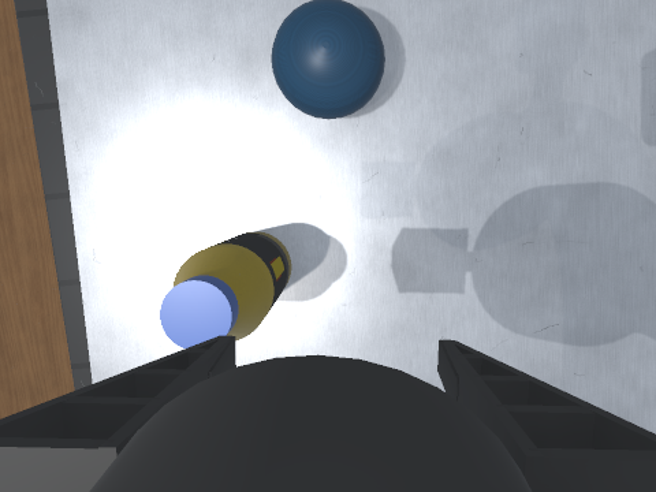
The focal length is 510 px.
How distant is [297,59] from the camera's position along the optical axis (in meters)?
0.276

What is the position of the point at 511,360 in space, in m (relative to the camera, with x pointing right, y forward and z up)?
(0.128, 0.352, -0.080)

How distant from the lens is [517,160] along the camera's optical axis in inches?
13.27

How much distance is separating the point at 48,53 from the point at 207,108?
0.108 metres

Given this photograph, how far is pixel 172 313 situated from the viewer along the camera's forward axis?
216 millimetres

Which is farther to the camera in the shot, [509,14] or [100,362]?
[100,362]

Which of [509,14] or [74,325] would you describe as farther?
[74,325]

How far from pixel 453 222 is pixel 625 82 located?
14.4 centimetres

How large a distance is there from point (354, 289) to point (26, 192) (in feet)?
2.935

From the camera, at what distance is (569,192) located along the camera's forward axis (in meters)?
0.338

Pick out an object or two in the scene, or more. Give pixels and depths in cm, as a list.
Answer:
- bottle [226,289]: 22.2 cm
- ball [328,59]: 27.2 cm

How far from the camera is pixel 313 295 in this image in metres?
0.353

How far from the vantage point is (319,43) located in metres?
0.270

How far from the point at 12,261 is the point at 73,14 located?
0.836m

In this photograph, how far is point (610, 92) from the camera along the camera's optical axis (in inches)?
12.98

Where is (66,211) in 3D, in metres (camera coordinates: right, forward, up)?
(-0.176, 0.354, 0.023)

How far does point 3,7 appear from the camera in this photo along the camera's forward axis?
97.2 centimetres
